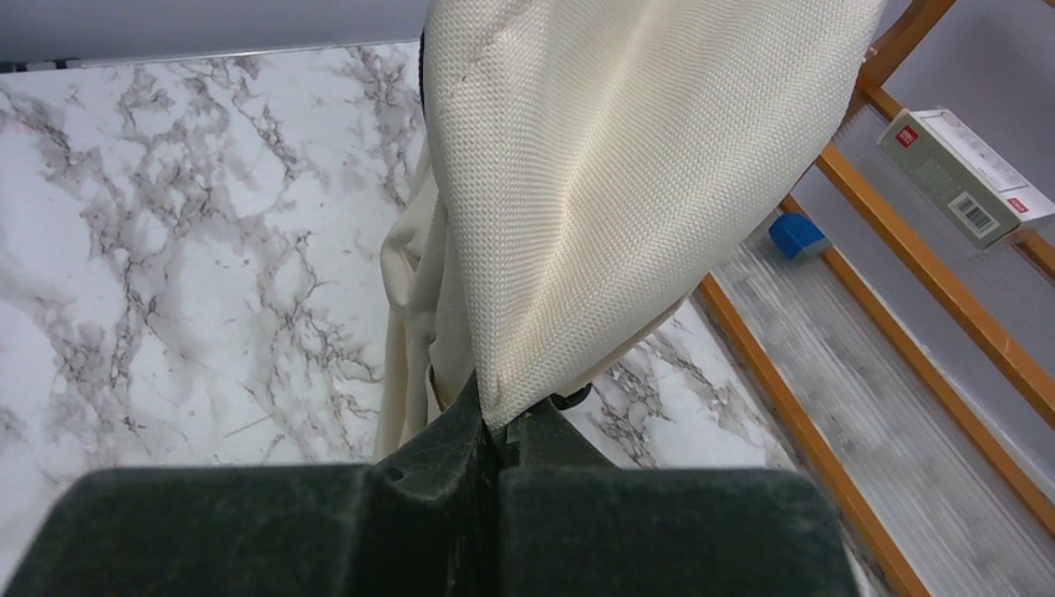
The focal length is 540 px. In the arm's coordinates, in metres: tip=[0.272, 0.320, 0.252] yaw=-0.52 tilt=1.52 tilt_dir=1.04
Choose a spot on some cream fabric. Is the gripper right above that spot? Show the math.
Cream fabric: pixel (635, 117)
Spot straight below the gripper: (511, 370)
Offset right in the picture ≈ 0.009 m
Offset up in the picture ≈ 0.022 m
Picture right, in the arm's axes = (cos(yaw), sin(yaw)) = (cos(-0.52), sin(-0.52)) = (0.868, -0.497)
Picture up, in the arm's axes = (-sin(yaw), cos(yaw)) = (0.497, 0.868)
Move = offset right × picture right + offset up × picture up = 0.009 × (0.868, -0.497) + 0.022 × (0.497, 0.868) = (0.019, 0.015) m
Goal = tip + move = (0.272, 0.320) + (0.019, 0.015) = (0.291, 0.335) m
Distance to move = √(0.019² + 0.015²) = 0.024 m
Lined up (within 0.02 m)? 0.024 ≥ 0.02, so no
